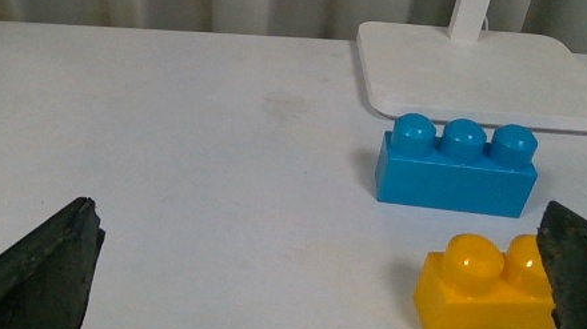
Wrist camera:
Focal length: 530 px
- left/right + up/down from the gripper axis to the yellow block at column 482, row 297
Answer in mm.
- It's 96 mm to the right and 137 mm down in the gripper's frame.
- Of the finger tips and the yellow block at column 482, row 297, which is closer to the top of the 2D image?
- The finger tips are closer to the top edge than the yellow block at column 482, row 297.
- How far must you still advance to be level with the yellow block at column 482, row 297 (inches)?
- 4.0 in ahead.
